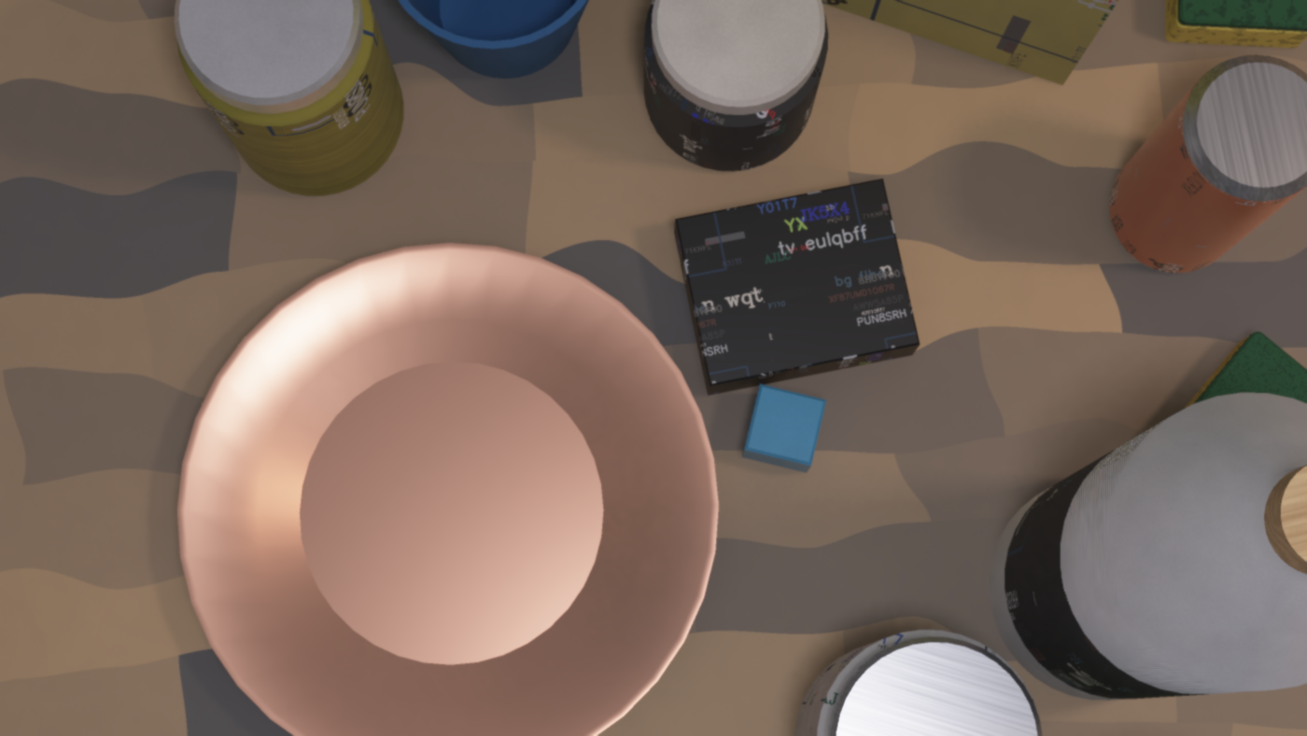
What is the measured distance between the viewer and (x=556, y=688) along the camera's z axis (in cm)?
88.1

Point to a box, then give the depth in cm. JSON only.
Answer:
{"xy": [795, 287], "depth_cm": 89.1}

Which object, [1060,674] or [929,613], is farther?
[929,613]

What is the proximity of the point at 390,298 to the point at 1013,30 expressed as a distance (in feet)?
0.876

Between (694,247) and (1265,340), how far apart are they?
0.227 m

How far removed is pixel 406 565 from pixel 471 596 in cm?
2.9

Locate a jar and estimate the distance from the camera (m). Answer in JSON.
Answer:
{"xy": [732, 77], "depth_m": 0.835}

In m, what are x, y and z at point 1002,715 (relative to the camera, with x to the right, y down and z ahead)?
(0.116, 0.116, 0.757)

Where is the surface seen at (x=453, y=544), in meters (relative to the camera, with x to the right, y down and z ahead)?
(-0.079, 0.070, 0.898)

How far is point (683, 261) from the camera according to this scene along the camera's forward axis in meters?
0.893

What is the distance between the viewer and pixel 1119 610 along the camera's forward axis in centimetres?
67.8

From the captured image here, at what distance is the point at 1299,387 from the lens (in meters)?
0.889

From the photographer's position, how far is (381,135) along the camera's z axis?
88.9 centimetres

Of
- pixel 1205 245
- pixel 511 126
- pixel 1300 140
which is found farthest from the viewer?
pixel 511 126

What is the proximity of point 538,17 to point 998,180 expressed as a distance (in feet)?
0.655

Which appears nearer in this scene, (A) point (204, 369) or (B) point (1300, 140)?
(B) point (1300, 140)

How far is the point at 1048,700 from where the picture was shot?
35.18 inches

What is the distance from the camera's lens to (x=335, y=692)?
34.62 inches

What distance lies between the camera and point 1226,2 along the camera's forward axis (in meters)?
0.908
